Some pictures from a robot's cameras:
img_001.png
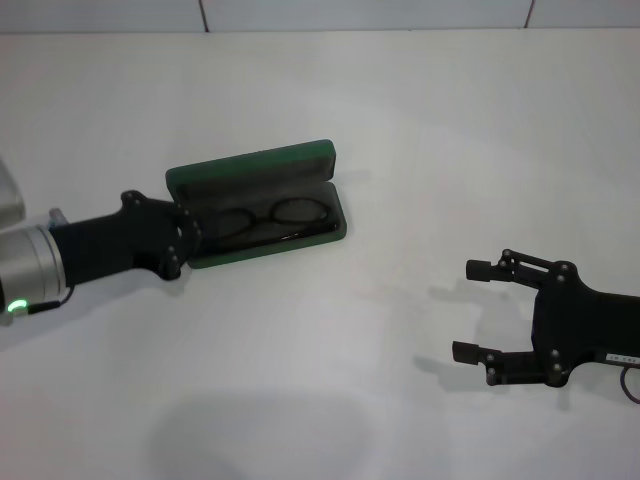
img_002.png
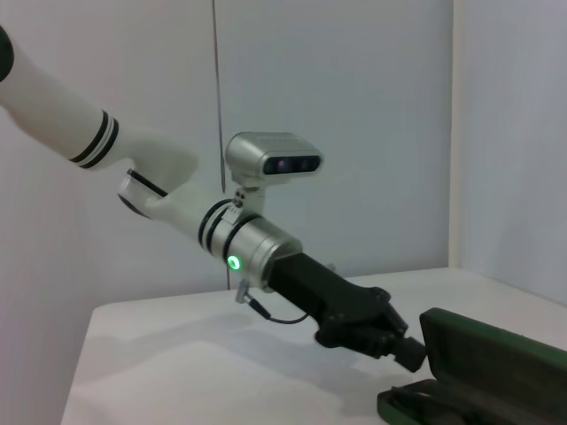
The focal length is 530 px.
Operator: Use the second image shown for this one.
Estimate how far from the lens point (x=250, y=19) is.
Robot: around 79.3 cm
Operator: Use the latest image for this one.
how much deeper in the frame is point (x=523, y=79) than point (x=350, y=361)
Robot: around 19.8 cm
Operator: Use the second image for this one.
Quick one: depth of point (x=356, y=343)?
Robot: around 44.7 cm
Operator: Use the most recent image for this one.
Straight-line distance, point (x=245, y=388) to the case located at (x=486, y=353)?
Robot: around 22.8 cm
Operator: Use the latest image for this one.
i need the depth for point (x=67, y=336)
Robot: around 80.2 cm
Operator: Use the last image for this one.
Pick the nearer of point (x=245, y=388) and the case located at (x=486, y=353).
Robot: the case located at (x=486, y=353)
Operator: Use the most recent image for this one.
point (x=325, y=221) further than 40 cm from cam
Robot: yes
